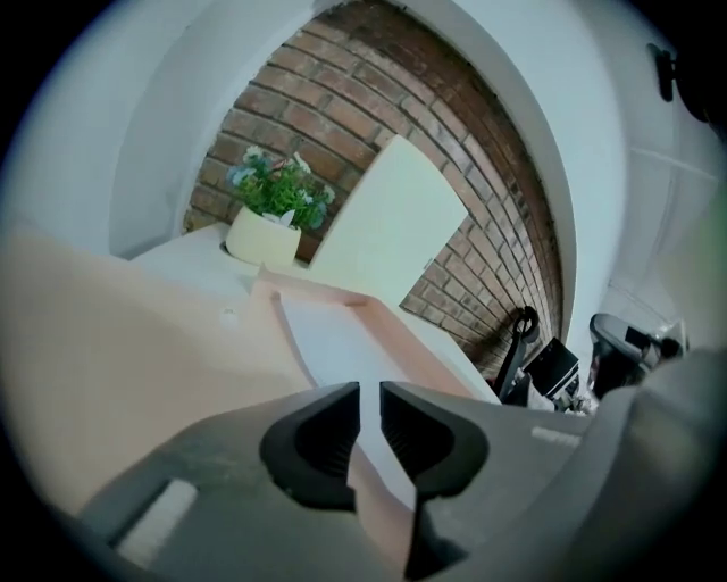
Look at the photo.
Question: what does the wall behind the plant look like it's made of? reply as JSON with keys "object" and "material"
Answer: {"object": "wall", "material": "brick"}

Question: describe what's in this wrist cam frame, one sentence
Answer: A gripper with black fingers points at a shallow pink tray with a pale inside, with a potted plant and a pale upright panel behind it against a brick wall, and some dark equipment off to the right.

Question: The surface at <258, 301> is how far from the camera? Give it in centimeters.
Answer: 19.1 cm

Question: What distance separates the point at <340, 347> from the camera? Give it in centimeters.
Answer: 21.0 cm

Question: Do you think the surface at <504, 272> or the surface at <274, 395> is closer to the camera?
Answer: the surface at <274, 395>

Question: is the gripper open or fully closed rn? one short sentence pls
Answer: The gripper is slightly open, with a narrow gap between its jaws.

